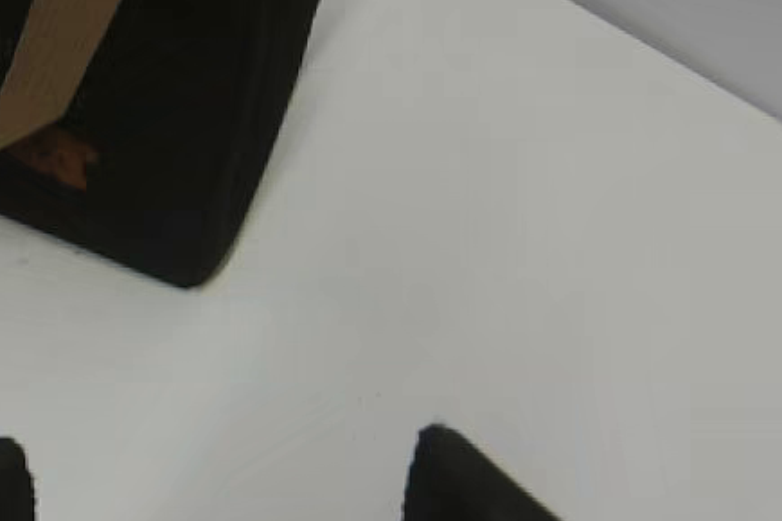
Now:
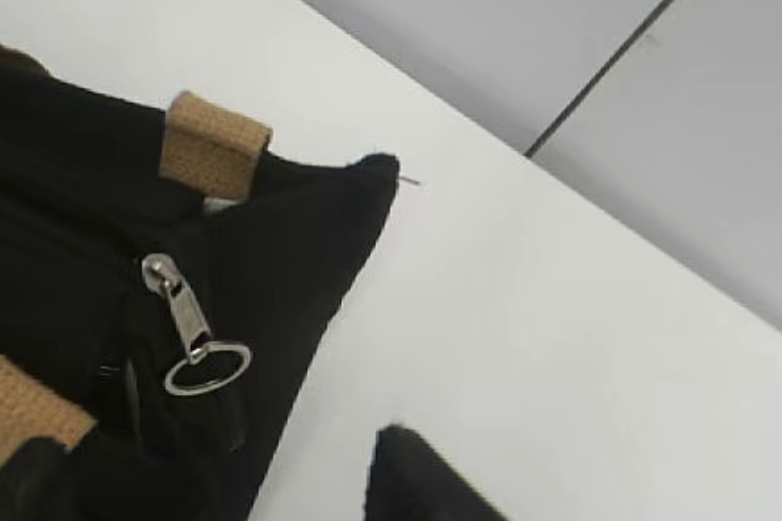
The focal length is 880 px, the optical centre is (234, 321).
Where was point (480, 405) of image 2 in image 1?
[436, 110]
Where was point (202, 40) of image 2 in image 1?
out of view
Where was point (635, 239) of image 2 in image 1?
out of view
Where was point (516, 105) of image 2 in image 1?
out of view
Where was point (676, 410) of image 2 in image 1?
[589, 112]
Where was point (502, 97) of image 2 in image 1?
out of view
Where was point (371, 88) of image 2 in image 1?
out of view
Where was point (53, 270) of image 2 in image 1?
out of view
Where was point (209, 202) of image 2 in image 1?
out of view
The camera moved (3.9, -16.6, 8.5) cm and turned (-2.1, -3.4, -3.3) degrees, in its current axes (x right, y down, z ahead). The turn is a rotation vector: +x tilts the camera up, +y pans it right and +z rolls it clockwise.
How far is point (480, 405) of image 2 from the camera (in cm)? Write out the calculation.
In image 1: (436, 110)
Lens distortion: small
Corrected for the turn = (436, 110) rotated by (2.1, 3.4, 3.3) degrees = (507, 86)
Shift in y = 86 − 405 = -319 px
Pixels from centre = 86 − 321 = -235 px
Depth = (focal length × move down − pixels from centre × move ahead) ÷ shift = (880 × (-16.6) − (-235) × 8.5) ÷ (-319) = (-14608 − (-1997.5)) ÷ (-319) = -12610.5 ÷ (-319) = 39.5 cm
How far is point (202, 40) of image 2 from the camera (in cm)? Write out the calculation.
In image 1: out of view, so can't triangulate
Estimated depth ≈ 45.5 cm
